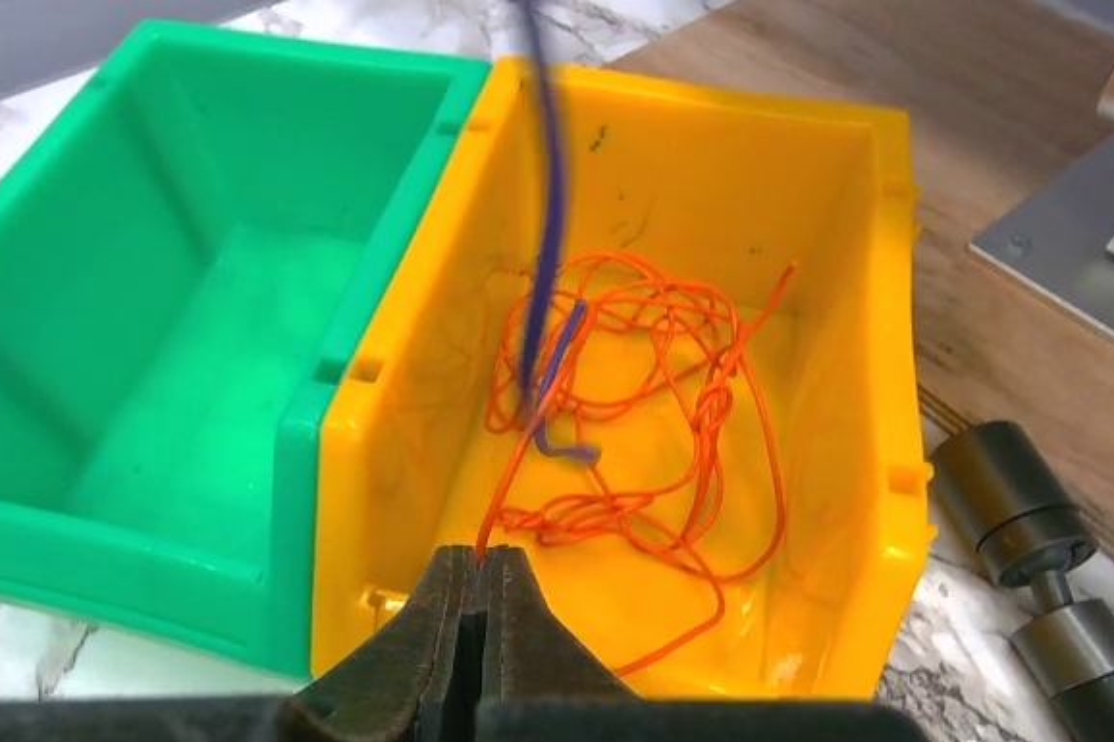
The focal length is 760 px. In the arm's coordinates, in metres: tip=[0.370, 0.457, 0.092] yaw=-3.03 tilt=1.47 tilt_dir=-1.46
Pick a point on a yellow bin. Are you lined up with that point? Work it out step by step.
Yellow bin: pixel (847, 290)
Going straight down, the gripper lands at: (498, 680)
Offset right in the image ≈ 0.093 m
Offset up in the image ≈ 0.078 m
Image right, in the arm's axes = (cos(yaw), sin(yaw)) = (cos(-3.03), sin(-3.03)) = (-0.994, -0.111)
Image up, in the arm's axes = (-sin(yaw), cos(yaw)) = (0.111, -0.994)
Move = offset right · image right + offset up · image up = 0.093 · (-0.994, -0.111) + 0.078 · (0.111, -0.994) = (-0.084, -0.088) m
New position = tip + move = (0.370, 0.457) + (-0.084, -0.088) = (0.286, 0.369) m
Distance to move = √((-0.084)² + (-0.088)²) = 0.122 m
Lined up (within 0.02 m)? 0.122 ≥ 0.02, so no
